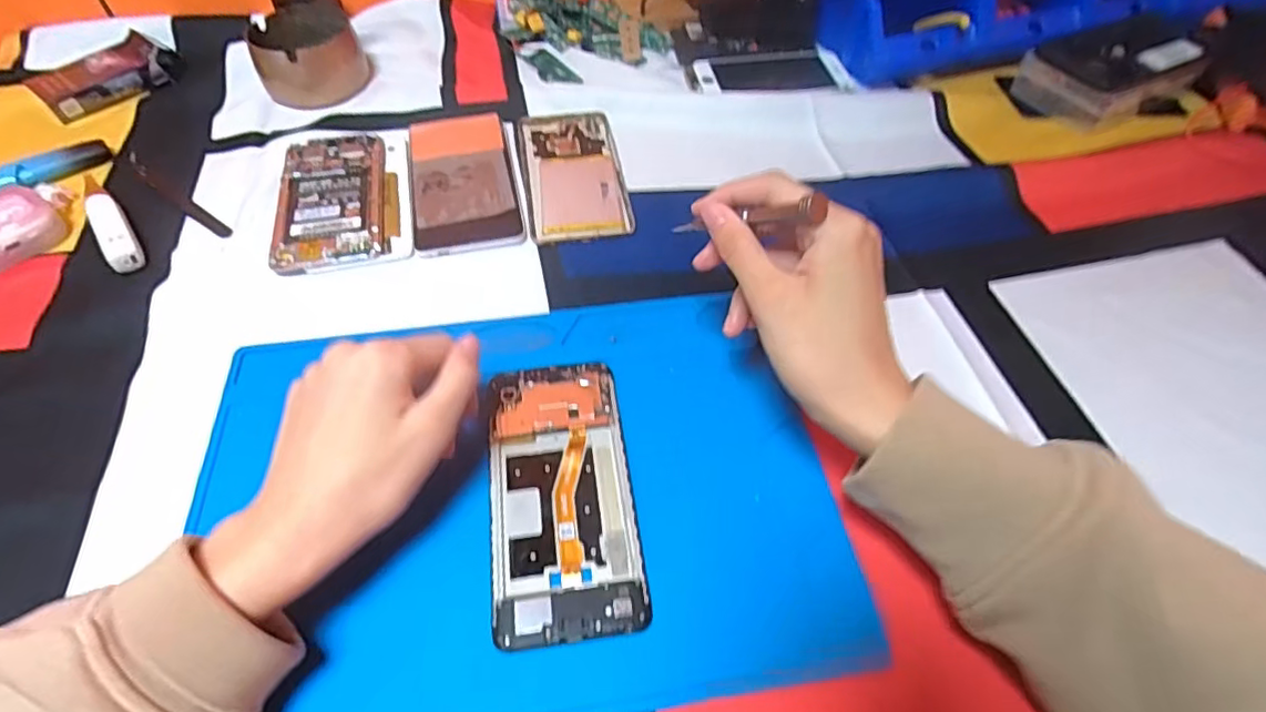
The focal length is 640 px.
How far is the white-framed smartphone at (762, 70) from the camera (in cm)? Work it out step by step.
Edge pixels: (687, 72), (840, 69)
Physical size across the line of sight: about 13.9 cm
Apparent size = sqrt((840 - 687)^2 + (72 - 69)^2) = 153 px
Depth = focal length * physical size / apparent size = 640 * 13.9 / 153 = 58.1 cm
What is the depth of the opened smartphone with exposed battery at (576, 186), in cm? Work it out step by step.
Edge pixels: (565, 114), (585, 238)
Physical size across the line of sight: about 9.8 cm
Apparent size = sqrt((585 - 565)^2 + (238 - 114)^2) = 126 px
Depth = focal length * physical size / apparent size = 640 * 9.8 / 126 = 49.8 cm
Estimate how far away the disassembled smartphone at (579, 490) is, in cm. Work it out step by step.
Edge pixels: (536, 369), (574, 642)
Physical size across the line of sight: about 14.2 cm
Apparent size = sqrt((574 - 536)^2 + (642 - 369)^2) = 276 px
Depth = focal length * physical size / apparent size = 640 * 14.2 / 276 = 32.9 cm
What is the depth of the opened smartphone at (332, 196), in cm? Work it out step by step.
Edge pixels: (269, 247), (413, 247)
Physical size across the line of sight: about 10.5 cm
Apparent size = 413 - 269 = 144 px
Depth = focal length * physical size / apparent size = 640 * 10.5 / 144 = 46.7 cm
